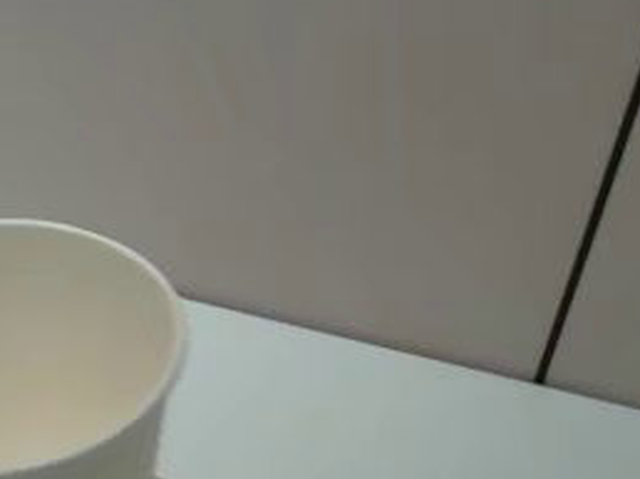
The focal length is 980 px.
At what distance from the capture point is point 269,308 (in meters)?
0.416

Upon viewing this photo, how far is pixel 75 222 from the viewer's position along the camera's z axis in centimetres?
41.4

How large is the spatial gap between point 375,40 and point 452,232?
0.081 meters

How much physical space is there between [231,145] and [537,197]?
115 mm

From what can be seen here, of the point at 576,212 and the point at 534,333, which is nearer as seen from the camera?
the point at 576,212

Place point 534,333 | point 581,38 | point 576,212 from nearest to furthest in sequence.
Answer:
point 581,38 → point 576,212 → point 534,333

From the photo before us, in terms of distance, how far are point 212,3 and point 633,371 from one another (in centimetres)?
21.5

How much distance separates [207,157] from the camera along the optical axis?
377 mm

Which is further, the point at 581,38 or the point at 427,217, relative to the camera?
the point at 427,217

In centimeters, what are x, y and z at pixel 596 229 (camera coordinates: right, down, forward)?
(10.0, -0.3, 35.3)

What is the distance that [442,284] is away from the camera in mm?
385

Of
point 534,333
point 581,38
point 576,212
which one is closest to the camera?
point 581,38

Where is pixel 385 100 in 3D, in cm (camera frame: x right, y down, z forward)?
(2.3, -4.9, 34.5)

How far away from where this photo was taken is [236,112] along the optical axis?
36.2cm

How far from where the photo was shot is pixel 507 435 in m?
0.374

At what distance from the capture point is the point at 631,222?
348 millimetres

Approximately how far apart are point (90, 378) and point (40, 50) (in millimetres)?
152

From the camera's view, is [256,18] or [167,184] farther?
[167,184]

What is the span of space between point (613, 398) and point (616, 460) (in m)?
0.033

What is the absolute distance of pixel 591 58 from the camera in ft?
1.039

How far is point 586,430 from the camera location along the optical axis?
38.1 centimetres

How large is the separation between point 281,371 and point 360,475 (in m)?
0.057

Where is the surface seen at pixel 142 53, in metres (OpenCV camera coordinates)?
(-0.064, -0.067, 0.357)
